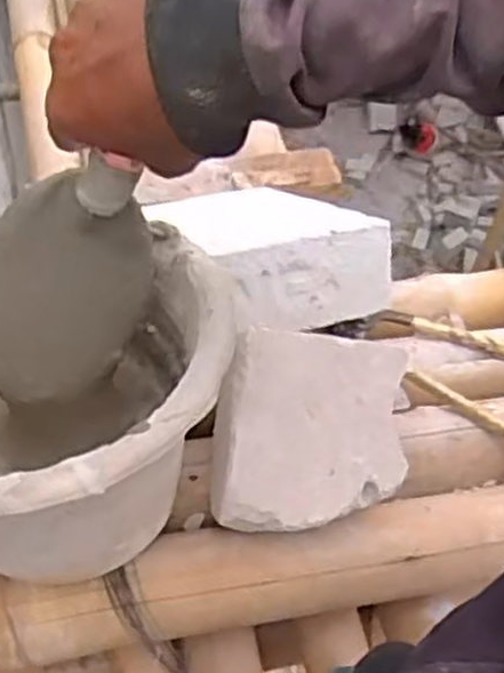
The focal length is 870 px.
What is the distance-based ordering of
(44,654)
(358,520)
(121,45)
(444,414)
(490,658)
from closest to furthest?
(490,658)
(121,45)
(44,654)
(358,520)
(444,414)

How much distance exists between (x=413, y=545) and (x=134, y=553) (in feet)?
0.673

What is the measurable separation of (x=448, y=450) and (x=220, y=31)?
43.2cm

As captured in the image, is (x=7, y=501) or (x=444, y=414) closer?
(x=7, y=501)

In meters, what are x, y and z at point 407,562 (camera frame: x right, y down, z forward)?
(0.113, 0.165, 0.620)

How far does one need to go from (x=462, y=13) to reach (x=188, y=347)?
274mm

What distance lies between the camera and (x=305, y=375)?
1.955ft

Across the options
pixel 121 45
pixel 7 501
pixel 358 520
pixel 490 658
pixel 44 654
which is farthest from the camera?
pixel 358 520

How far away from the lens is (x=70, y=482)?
424 mm

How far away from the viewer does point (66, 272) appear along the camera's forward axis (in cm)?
51.1

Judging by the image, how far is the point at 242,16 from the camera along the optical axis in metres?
0.328

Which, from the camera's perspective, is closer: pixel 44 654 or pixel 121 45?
pixel 121 45

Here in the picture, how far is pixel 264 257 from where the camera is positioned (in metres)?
0.656

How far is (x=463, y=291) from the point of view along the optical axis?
794 mm

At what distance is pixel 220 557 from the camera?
599mm

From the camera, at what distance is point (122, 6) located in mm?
379

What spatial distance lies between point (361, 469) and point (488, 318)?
27.1cm

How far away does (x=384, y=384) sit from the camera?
611mm

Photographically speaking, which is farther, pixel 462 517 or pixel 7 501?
pixel 462 517

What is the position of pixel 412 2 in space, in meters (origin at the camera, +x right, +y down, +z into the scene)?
(0.059, -0.121, 0.338)

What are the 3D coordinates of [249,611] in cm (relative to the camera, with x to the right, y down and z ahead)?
(-0.1, 19.5, 59.8)

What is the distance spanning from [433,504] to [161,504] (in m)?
0.215

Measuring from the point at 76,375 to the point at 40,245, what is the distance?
0.080 m
